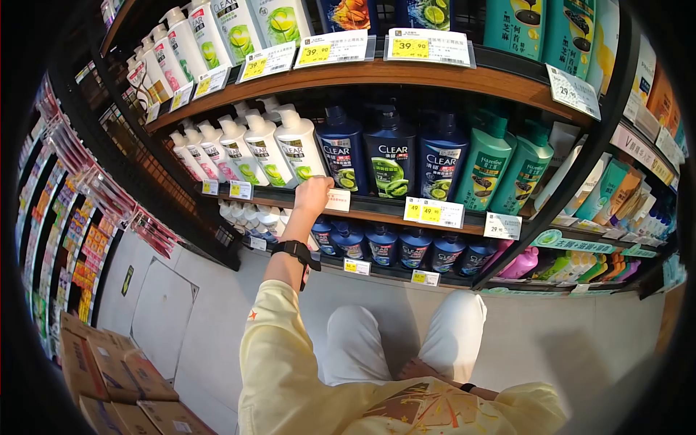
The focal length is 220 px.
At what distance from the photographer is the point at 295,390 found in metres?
0.161

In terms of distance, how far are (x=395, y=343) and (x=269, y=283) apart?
2.222 ft

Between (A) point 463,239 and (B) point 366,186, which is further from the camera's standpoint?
(A) point 463,239

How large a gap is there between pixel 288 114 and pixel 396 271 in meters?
0.602

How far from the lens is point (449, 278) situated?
685mm

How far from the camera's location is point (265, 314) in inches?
9.24

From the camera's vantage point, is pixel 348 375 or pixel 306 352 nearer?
pixel 306 352

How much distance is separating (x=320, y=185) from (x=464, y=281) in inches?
22.97

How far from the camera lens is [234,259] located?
92.1cm

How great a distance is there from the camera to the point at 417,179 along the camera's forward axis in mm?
421

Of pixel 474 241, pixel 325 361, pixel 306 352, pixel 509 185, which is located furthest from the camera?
pixel 474 241

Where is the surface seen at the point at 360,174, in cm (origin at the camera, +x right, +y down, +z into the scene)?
(1.1, -8.1, 45.8)

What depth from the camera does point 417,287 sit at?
790 mm

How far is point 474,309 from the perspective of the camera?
0.446 m

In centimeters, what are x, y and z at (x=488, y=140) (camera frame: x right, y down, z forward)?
(21.2, -11.6, 29.4)

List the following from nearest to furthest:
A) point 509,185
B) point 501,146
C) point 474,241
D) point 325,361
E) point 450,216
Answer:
point 501,146 < point 509,185 < point 450,216 < point 325,361 < point 474,241

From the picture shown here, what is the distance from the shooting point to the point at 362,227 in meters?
0.623

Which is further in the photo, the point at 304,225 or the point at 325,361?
the point at 325,361

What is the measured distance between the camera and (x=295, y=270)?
31.5cm

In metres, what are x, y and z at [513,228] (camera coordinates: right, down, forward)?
(0.341, 0.032, 0.389)

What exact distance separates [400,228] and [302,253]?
12.76 inches

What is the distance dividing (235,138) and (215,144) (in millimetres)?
86

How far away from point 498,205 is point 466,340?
0.317 m
